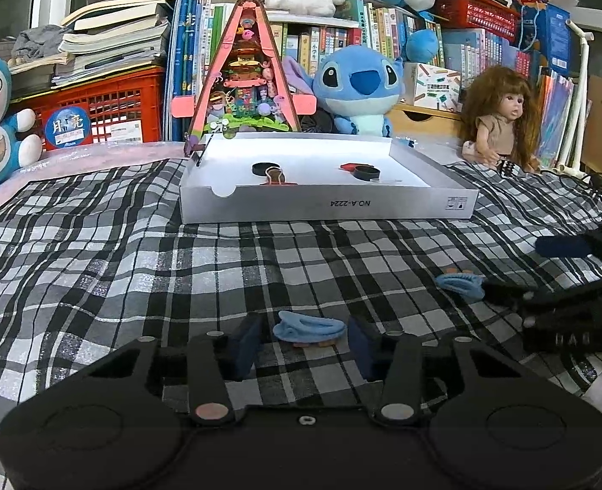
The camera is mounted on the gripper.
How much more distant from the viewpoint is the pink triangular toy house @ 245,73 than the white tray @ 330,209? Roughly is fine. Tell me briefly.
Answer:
The pink triangular toy house @ 245,73 sits 5 inches further back.
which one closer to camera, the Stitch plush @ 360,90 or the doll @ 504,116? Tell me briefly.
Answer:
The Stitch plush.
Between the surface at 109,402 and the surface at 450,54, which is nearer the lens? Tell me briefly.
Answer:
The surface at 109,402 is closer.
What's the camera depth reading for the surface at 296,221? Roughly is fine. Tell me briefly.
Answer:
The camera is 11 inches from the surface at 296,221.
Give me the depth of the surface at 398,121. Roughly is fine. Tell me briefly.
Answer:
It's 23 inches away.
